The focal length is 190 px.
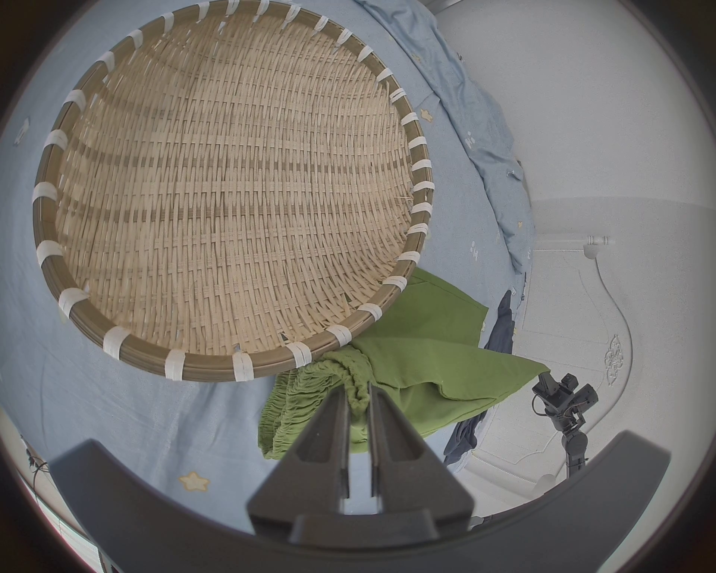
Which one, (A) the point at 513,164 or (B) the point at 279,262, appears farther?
(A) the point at 513,164

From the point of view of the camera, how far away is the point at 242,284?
13.7cm

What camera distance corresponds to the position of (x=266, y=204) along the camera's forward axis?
146 mm

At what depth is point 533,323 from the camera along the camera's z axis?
0.779m

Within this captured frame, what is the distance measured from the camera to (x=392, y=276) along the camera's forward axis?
13.9cm

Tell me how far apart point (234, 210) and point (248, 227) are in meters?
0.019

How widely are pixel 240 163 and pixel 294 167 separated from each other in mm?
48

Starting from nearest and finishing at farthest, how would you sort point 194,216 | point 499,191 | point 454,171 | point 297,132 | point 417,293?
point 194,216 < point 297,132 < point 417,293 < point 454,171 < point 499,191

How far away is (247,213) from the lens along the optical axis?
0.452 feet

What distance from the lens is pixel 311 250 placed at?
0.169 metres

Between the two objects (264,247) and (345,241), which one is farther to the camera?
(345,241)

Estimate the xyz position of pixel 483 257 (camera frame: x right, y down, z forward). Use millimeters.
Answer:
(329, -76, 448)

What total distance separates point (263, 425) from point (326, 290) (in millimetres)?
147

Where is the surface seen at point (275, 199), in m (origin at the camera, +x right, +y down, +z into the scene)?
(-0.071, -0.076, 0.150)

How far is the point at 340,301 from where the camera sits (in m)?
0.147

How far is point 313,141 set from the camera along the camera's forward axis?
163 mm

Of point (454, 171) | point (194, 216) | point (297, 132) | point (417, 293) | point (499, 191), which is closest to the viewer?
point (194, 216)

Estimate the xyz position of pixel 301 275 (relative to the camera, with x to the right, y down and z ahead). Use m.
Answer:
(-0.047, -0.010, 0.159)

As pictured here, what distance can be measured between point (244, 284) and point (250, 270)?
0.013m

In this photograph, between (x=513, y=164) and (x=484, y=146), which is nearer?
(x=484, y=146)

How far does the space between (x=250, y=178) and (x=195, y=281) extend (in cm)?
9.5

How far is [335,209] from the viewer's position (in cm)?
18.2

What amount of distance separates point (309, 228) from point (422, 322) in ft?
0.684
